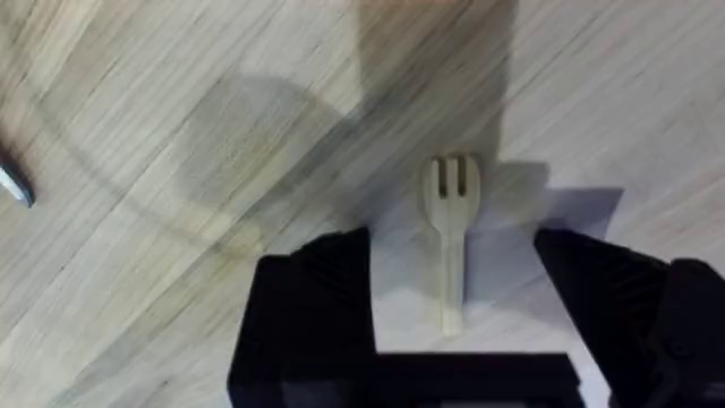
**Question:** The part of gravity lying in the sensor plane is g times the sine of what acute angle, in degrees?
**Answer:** 32°

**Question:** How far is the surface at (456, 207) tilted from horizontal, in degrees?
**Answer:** 5°

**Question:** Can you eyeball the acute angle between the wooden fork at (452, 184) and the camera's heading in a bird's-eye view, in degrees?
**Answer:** 1°

